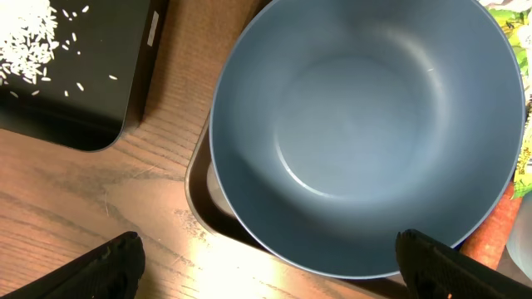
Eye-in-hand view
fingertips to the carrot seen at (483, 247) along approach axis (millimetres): 89
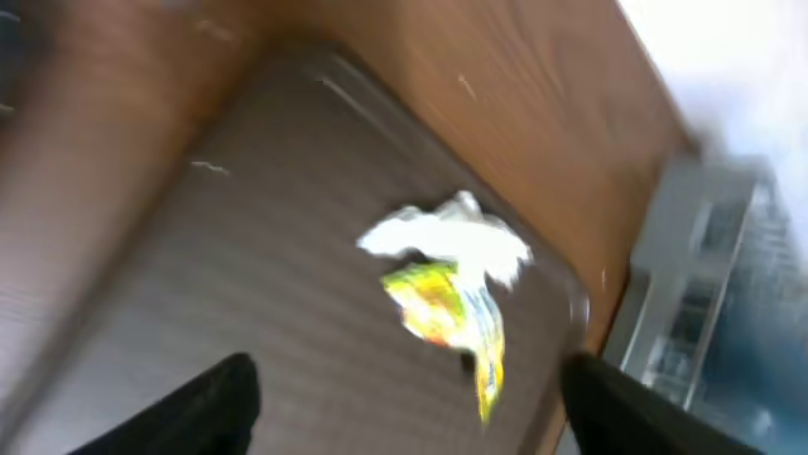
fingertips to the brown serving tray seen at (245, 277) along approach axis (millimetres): 131
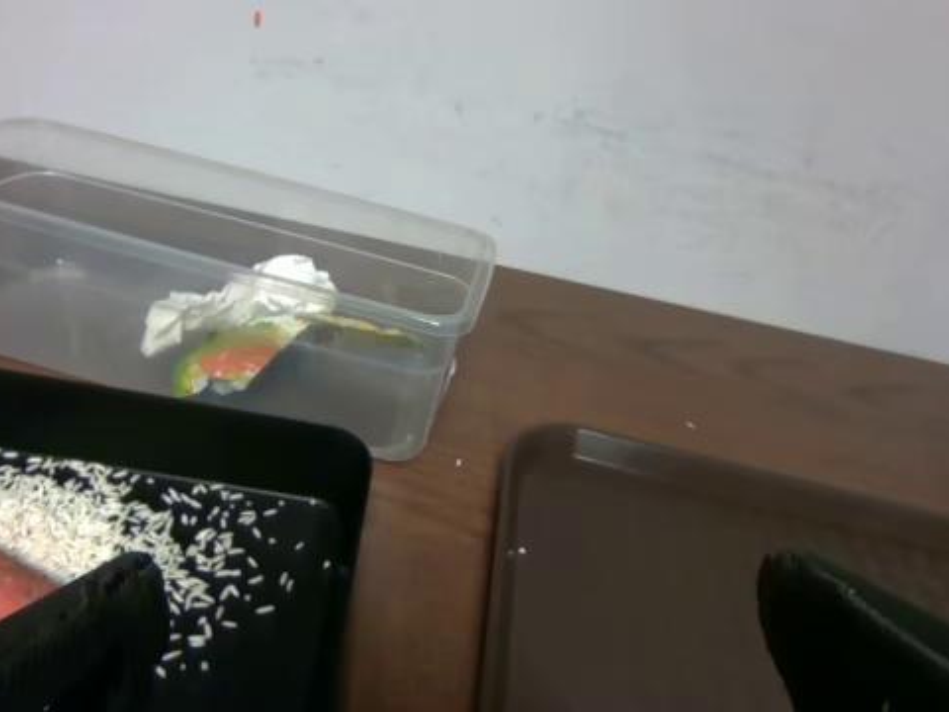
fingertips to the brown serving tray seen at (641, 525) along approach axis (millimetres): 206
